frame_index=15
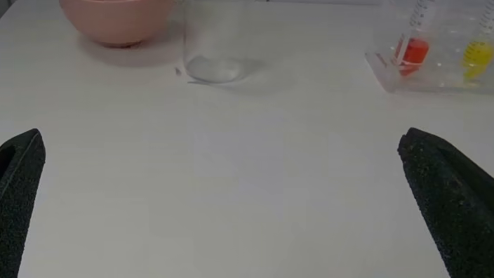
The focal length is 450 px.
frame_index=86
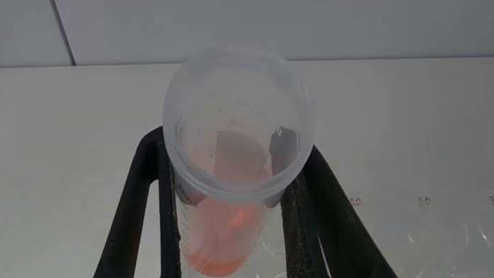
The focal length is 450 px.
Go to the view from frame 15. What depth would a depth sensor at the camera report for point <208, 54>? I'd say 0.530 m.
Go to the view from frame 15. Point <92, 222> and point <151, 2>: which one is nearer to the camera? I'd say point <92, 222>.
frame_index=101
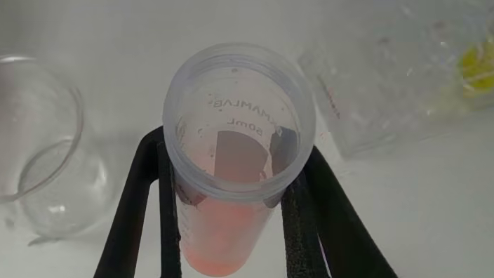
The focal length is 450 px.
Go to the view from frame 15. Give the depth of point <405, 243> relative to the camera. Roughly 0.362 m from the viewpoint.
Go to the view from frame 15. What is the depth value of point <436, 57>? I'd estimate 0.559 m.
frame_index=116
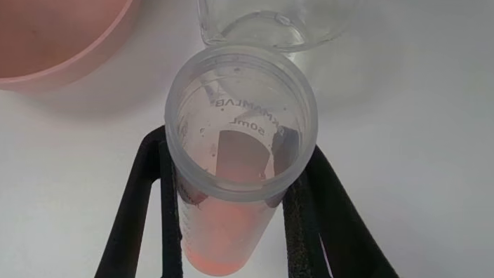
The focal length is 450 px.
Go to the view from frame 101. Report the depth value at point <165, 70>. Close to 0.354 m.
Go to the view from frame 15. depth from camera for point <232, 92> The camera is 0.500 m from point <232, 92>.
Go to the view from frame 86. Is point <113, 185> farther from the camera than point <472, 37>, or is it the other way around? point <472, 37>
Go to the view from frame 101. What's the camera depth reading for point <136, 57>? It's about 0.356 m away.
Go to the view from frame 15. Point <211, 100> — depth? The depth is 0.484 m.
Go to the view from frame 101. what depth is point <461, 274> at Somewhere near 0.310 m.
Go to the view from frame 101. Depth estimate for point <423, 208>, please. Around 0.325 m.
